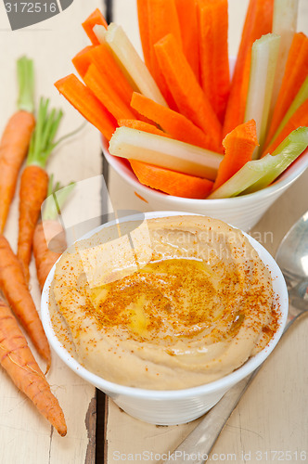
**Question:** Not the pixel distance, the real one: how far is the white bowl of hummus at (164, 312) from the orange carrot at (186, 88)?
a) 16 inches
b) 5 inches
c) 9 inches
d) 28 inches
**Answer:** b

**Question:** How much is the width of the white bowl of hummus at (164, 312)?
a) 2 inches
b) 1 inch
c) 9 inches
d) 4 inches
**Answer:** d

**Question:** Quick one: depth of the orange carrot at (186, 88)?
a) 20 inches
b) 10 inches
**Answer:** a

